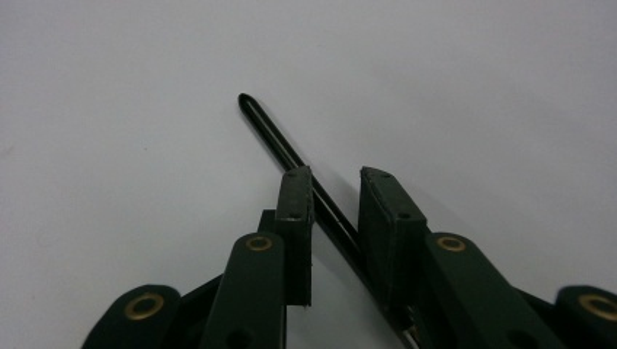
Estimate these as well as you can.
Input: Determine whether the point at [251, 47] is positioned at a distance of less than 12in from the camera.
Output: Yep.
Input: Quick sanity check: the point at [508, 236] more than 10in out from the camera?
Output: Nope.
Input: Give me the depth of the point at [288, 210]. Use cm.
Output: 7.3cm.
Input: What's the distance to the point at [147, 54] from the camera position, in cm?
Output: 14.2cm.
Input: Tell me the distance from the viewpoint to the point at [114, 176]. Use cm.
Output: 11.8cm.
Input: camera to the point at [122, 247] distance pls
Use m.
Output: 0.107m.
